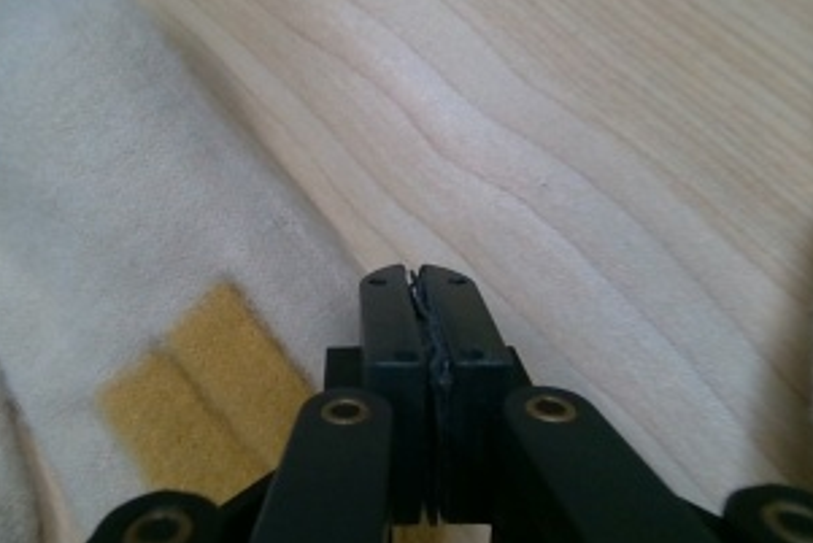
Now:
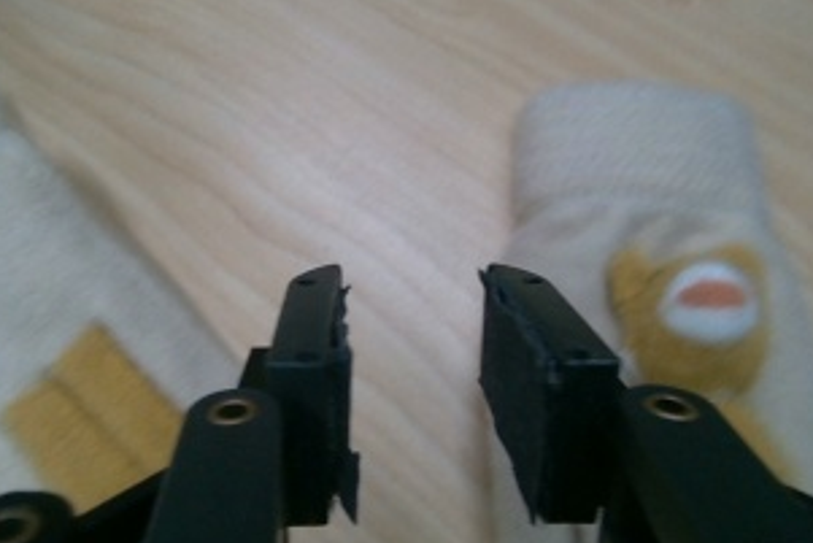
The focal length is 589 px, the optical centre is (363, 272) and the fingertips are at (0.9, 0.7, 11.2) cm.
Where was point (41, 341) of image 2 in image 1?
[150, 299]
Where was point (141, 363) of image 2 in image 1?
[290, 345]
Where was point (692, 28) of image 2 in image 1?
out of view
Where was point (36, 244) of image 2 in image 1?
[142, 154]
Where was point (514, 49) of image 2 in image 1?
out of view
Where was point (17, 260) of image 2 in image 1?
[116, 176]
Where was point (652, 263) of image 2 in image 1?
out of view
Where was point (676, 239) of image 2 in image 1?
out of view
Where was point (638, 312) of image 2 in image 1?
out of view
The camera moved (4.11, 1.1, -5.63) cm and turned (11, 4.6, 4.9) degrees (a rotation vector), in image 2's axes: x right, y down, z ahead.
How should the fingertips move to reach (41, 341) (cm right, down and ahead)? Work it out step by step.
Same point in image 1: (150, 299)
Lens distortion: small
With the camera's turn undone = (150, 299) rotated by (-11, -4.6, -4.9) degrees = (95, 439)
Shift in y = 439 − 341 = 98 px
Pixels from centre = 439 − 272 = 167 px
Depth = (focal length × move down − pixels from centre × move ahead) / shift = (589 × 1.1 − 167 × (-5.63)) / 98 = (647.9 − (-940.21)) / 98 = 1588.11 / 98 = 16.2 cm
Right of the camera = (x − centre x) × depth / focal length = (41 − 363) × 16.2 / 589 = -8.9 cm
Down from the camera = (y − centre y) × depth / focal length = (341 − 272) × 16.2 / 589 = 1.9 cm
From the fingertips = (right, down, depth) − fingertips = (-8.9, 1.9, 16.2) − (0.9, 0.7, 11.2) = (-9.8, 1.2, 5.0) cm
Between the fingers? no
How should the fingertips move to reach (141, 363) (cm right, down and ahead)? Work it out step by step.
Same point in image 1: (290, 345)
Lens distortion: small
With the camera's turn undone = (290, 345) rotated by (-11, -4.6, -4.9) degrees = (249, 474)
Shift in y = 474 − 363 = 111 px
Pixels from centre = 474 − 272 = 202 px
Depth = (focal length × move down − pixels from centre × move ahead) / shift = (589 × 1.1 − 202 × (-5.63)) / 111 = (647.9 − (-1137.26)) / 111 = 1785.16 / 111 = 16.1 cm
Right of the camera = (x − centre x) × depth / focal length = (141 − 363) × 16.1 / 589 = -6.1 cm
Down from the camera = (y − centre y) × depth / focal length = (363 − 272) × 16.1 / 589 = 2.5 cm
From the fingertips = (right, down, depth) − fingertips = (-6.1, 2.5, 16.1) − (0.9, 0.7, 11.2) = (-7.0, 1.8, 4.9) cm
Between the fingers? no
